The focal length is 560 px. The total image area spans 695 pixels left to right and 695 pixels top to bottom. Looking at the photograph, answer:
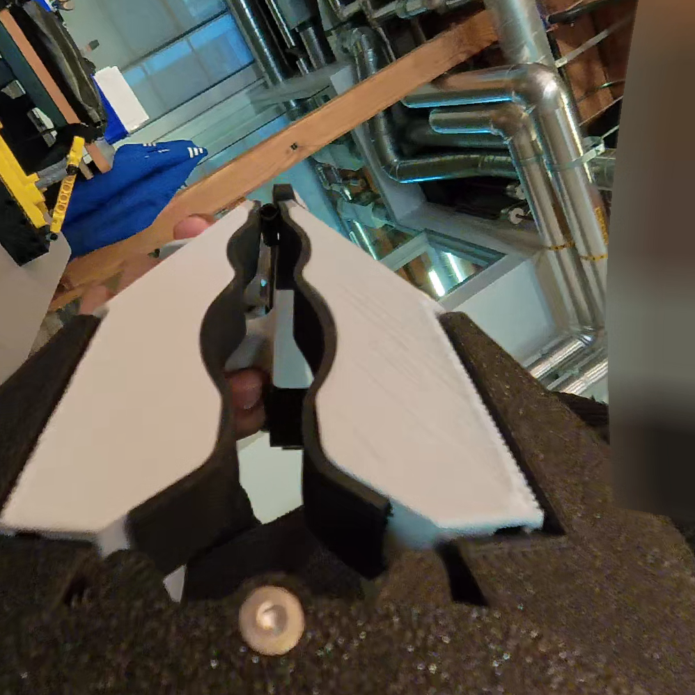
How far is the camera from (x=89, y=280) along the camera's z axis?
2.664m

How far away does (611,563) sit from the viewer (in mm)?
69

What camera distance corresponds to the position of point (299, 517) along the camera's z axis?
329 millimetres

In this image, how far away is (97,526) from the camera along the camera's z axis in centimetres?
6.4

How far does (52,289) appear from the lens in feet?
1.385

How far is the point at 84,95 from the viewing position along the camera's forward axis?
1.425 m

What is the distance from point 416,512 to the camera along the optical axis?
0.070 metres

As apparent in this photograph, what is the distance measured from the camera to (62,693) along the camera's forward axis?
0.049 metres
